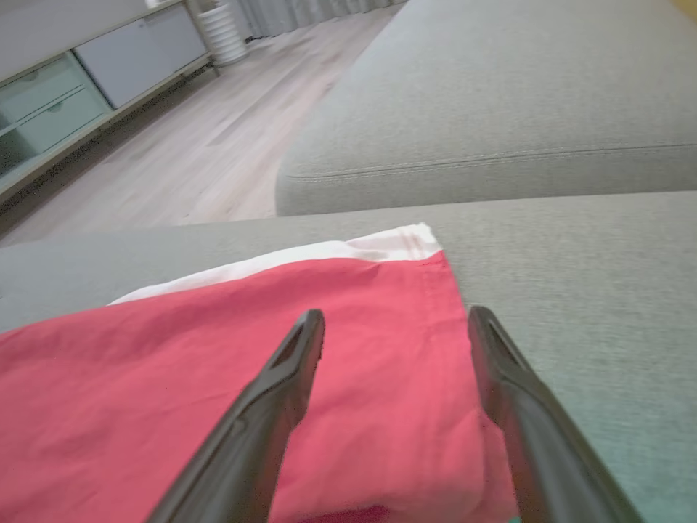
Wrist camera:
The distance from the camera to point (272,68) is 98.2 in.
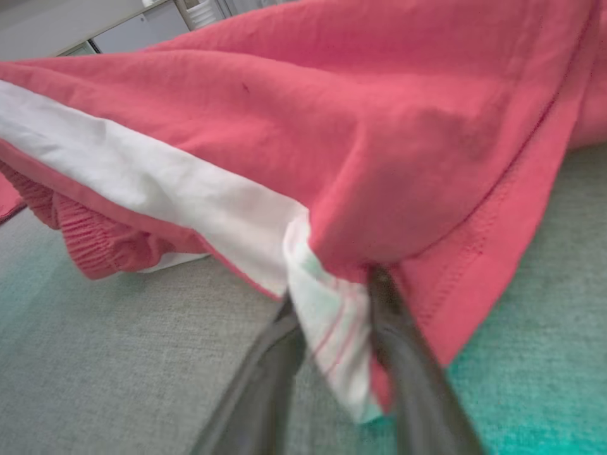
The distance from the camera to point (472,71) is 4.1 in.
